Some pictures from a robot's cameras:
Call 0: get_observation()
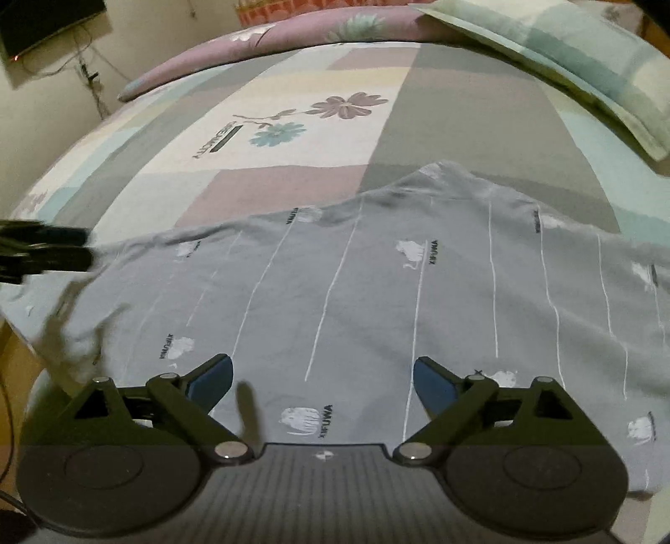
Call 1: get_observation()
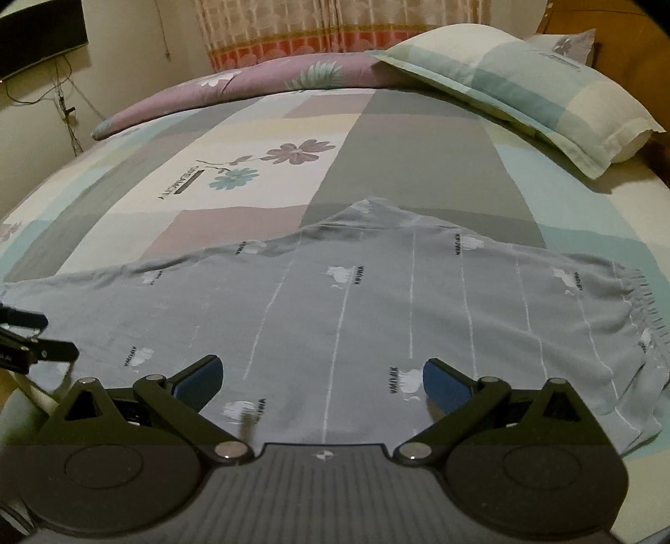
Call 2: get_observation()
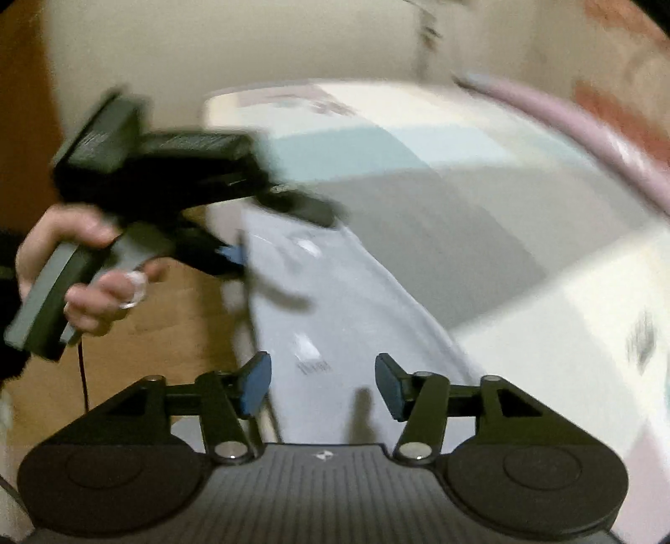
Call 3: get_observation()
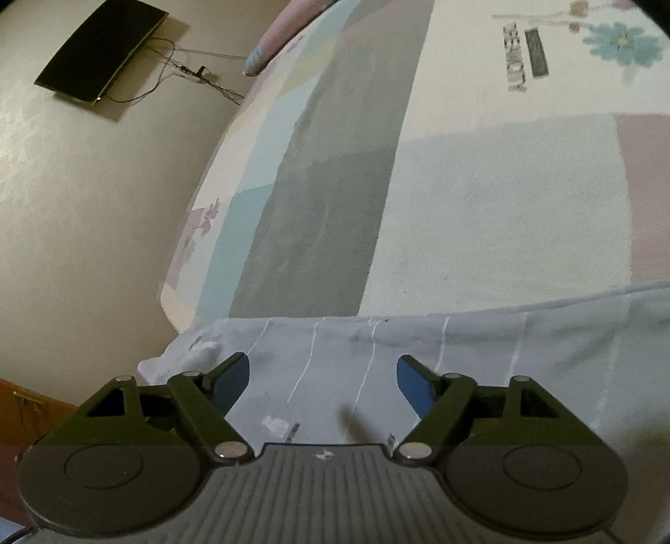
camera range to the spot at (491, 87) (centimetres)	18.6
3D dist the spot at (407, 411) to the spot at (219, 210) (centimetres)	59.6
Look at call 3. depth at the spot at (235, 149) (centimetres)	72.4
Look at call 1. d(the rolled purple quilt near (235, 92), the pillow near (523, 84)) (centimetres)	85.2
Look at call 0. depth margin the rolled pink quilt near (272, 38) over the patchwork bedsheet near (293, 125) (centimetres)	35.6
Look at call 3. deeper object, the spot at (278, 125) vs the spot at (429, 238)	spot at (278, 125)
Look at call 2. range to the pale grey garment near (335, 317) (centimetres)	23.6
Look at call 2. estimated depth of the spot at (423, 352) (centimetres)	21.7
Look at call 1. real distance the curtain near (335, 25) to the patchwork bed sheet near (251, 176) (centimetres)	227.2
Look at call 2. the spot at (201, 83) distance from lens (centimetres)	108.7
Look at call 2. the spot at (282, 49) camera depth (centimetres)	110.3
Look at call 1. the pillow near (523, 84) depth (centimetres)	39.2
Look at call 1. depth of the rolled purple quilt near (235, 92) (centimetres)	84.7
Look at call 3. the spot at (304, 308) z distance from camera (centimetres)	28.5
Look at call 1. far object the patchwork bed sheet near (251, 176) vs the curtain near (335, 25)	curtain
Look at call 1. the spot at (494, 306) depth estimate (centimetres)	19.8
